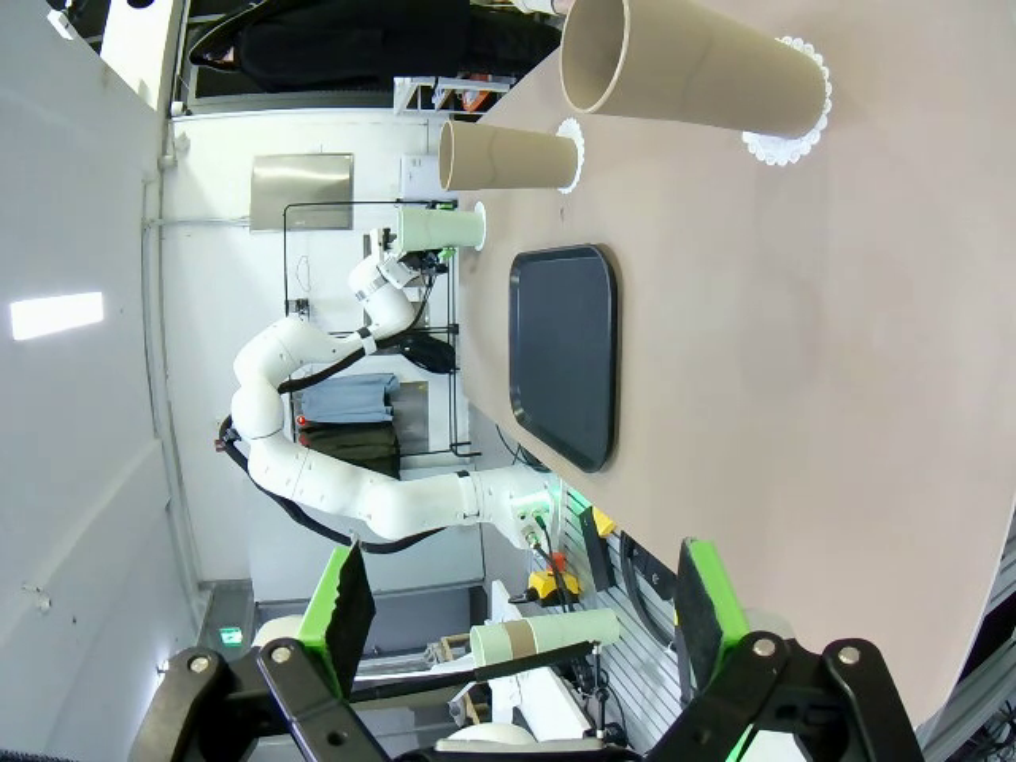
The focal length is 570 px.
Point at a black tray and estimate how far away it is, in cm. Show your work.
Position in the image: (562, 321)
Endpoints: (563, 248), (563, 454)
Size in pixels = 454 - 248 = 206 px
Actual size ≈ 26.6 cm
Depth = focal length * actual size / size in pixels = 570 * 26.6 / 206 = 73.6 cm
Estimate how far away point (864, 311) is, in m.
0.297
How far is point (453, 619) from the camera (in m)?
5.523
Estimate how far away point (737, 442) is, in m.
0.424
